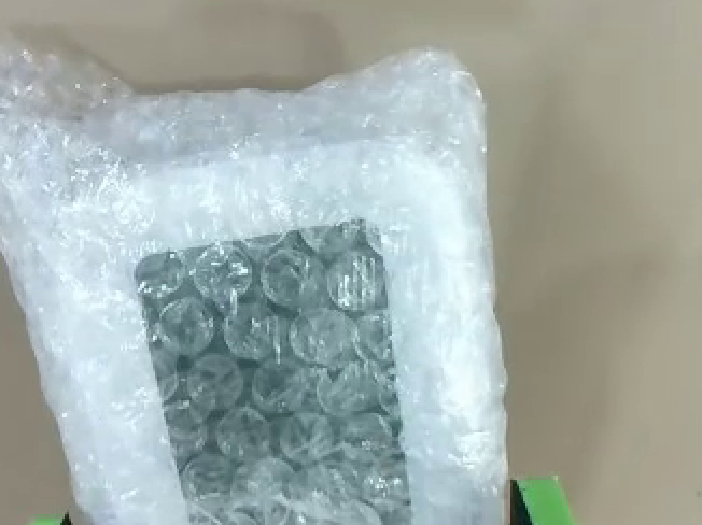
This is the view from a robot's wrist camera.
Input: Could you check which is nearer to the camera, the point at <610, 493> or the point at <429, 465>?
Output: point at <429, 465>
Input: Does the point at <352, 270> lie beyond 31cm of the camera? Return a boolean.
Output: False
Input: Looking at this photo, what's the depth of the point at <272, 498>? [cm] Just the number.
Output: 13.1
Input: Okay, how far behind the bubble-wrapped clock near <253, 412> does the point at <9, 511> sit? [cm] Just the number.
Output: 5.1
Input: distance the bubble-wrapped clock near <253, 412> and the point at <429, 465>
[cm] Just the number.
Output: 3.3
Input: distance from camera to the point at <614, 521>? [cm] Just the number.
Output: 21.4
